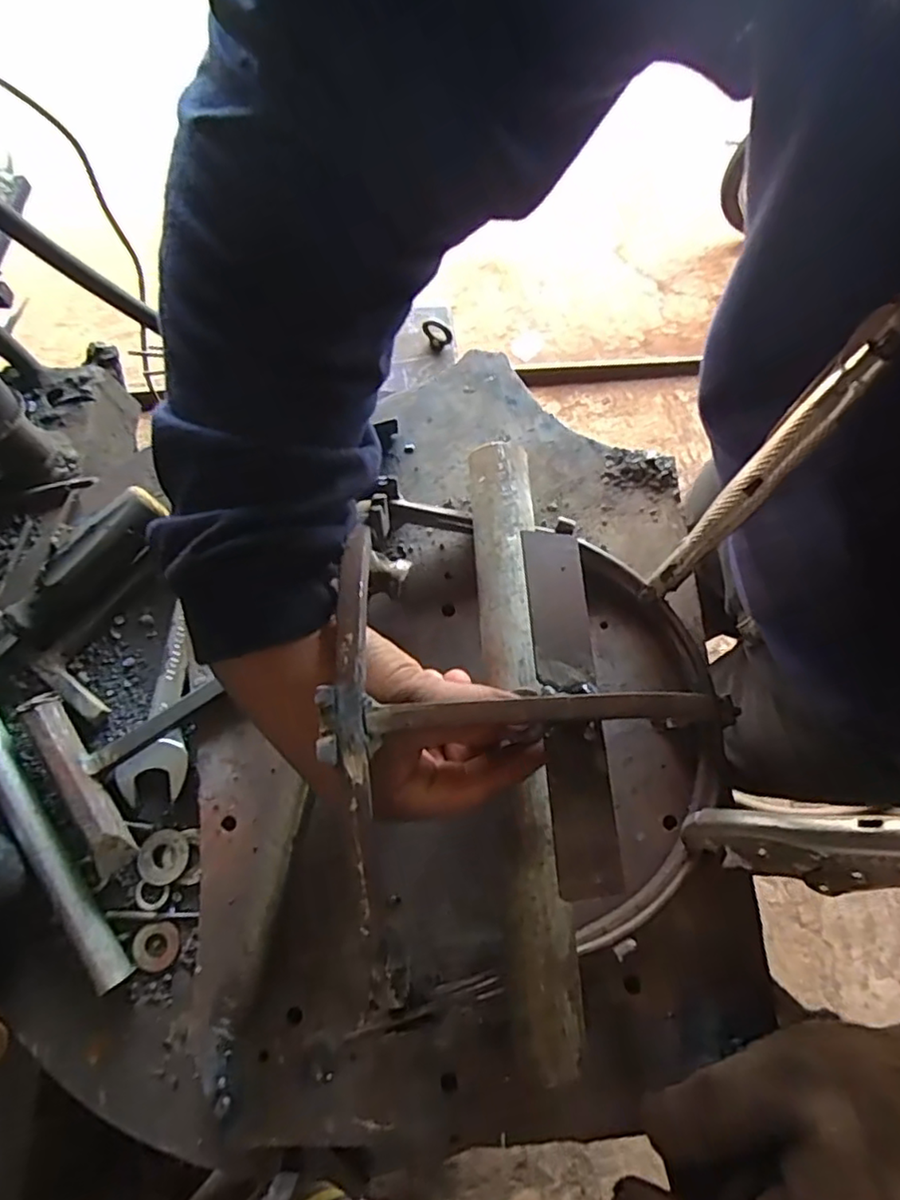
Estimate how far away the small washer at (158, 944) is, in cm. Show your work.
Edge pixels: (155, 922), (155, 974)
True span ≈ 2.7 cm
Span in pixels = 974 - 922 = 52 px
Focal length ≈ 640 px
Distance from the camera = focal length × true span / span in pixels = 640 × 2.7 / 52 = 33.2 cm
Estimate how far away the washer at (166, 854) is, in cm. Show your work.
Edge pixels: (163, 828), (163, 886)
True span ≈ 3.1 cm
Span in pixels = 886 - 828 = 58 px
Distance from the camera = focal length × true span / span in pixels = 640 × 3.1 / 58 = 34.2 cm
